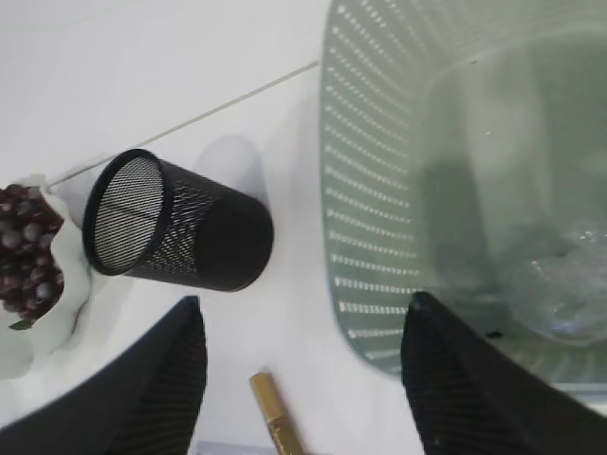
how much do we shift the wrist sideways to center the fingers on the crumpled plastic sheet at 561,273
Roughly is fine. Answer in a sentence.
Answer:
The arm's lateral step to align the jaws with the crumpled plastic sheet at 561,273 is 130 mm right.
how far is the crumpled plastic sheet at 561,273 in front of gripper along the direction its pointing
Roughly is fine. Answer in a sentence.
Answer:
The forward offset of the crumpled plastic sheet at 561,273 from the gripper's fingertips along the gripper's pointing direction is 95 mm.
